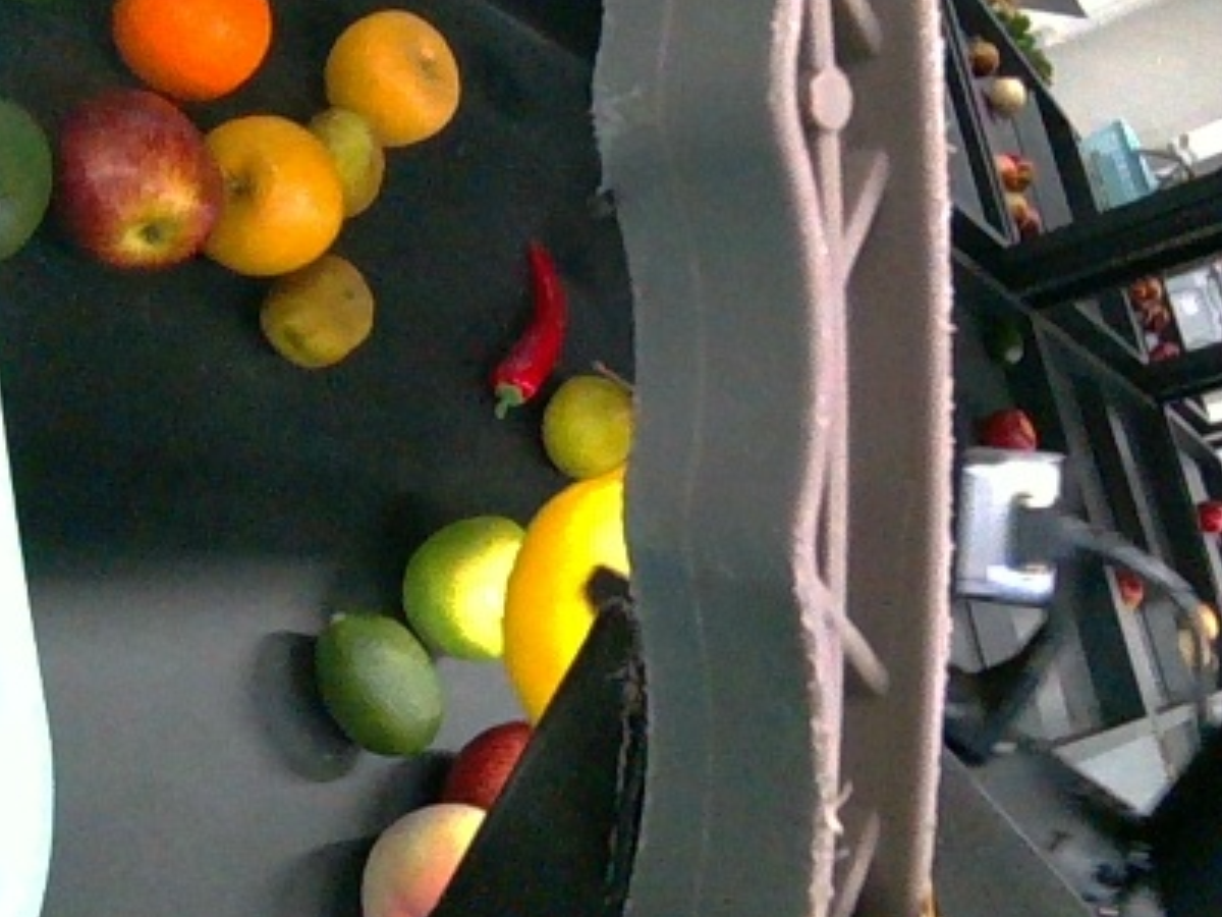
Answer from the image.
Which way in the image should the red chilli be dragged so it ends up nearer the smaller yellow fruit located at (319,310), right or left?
left
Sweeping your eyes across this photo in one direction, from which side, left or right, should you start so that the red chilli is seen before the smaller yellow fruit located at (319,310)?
right
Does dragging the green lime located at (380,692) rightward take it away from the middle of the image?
no
